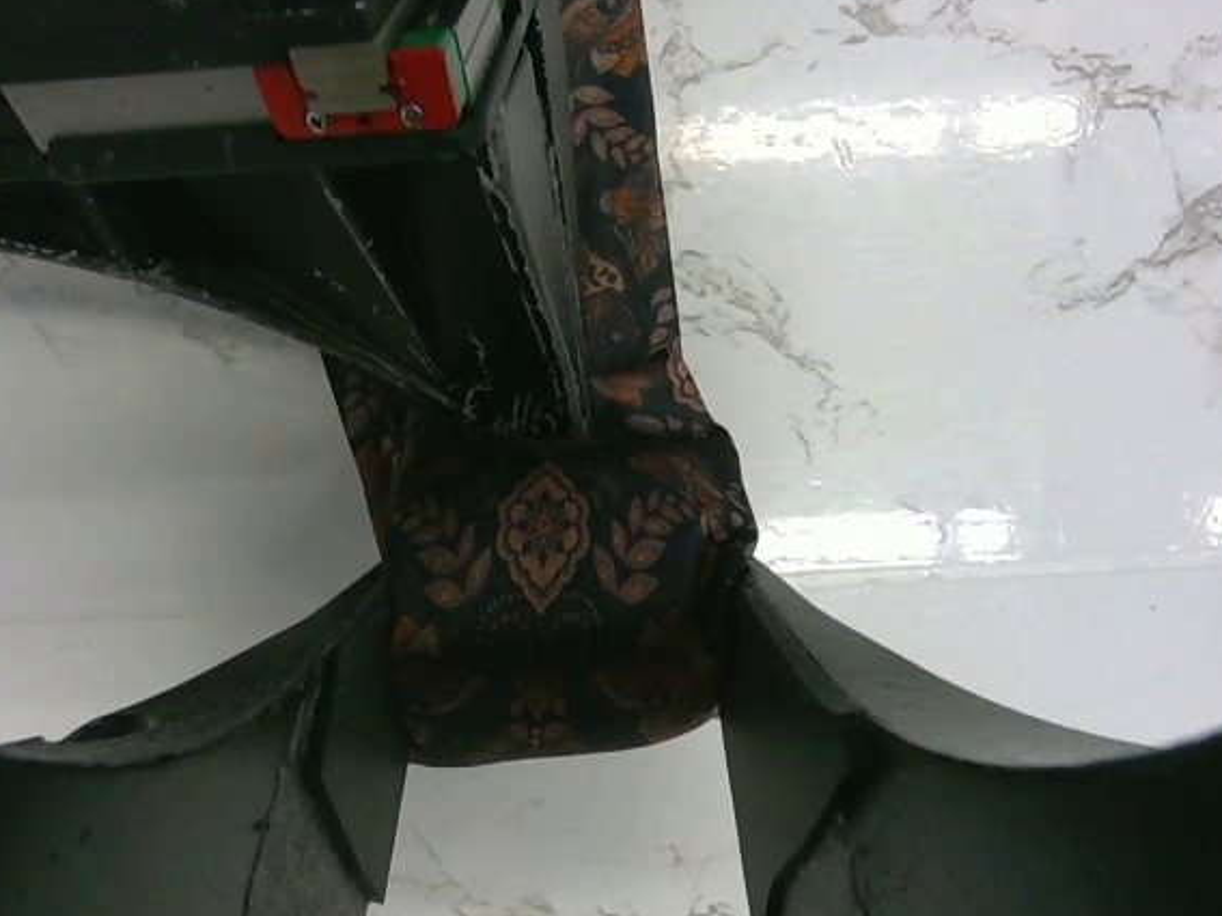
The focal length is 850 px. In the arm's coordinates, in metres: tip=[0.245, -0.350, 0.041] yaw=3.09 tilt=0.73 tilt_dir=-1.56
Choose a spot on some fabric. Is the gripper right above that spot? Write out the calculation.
Fabric: at (565, 570)
Going straight down, the gripper lands at: (565, 566)
Offset right in the picture ~ 0.002 m
Offset up in the picture ~ 0.004 m
Picture right, in the arm's axes = (cos(yaw), sin(yaw)) = (cos(3.09), sin(3.09)) = (-0.999, 0.052)
Picture up, in the arm's axes = (-sin(yaw), cos(yaw)) = (-0.052, -0.999)
Move = offset right * picture right + offset up * picture up = 0.002 * (-0.999, 0.052) + 0.004 * (-0.052, -0.999) = (-0.002, -0.004) m
New position = tip + move = (0.245, -0.350) + (-0.002, -0.004) = (0.243, -0.354) m
Distance to move = sqrt((-0.002)**2 + (-0.004)**2) = 0.004 m
Lined up (within 0.02 m)? 0.004 < 0.02, so yes
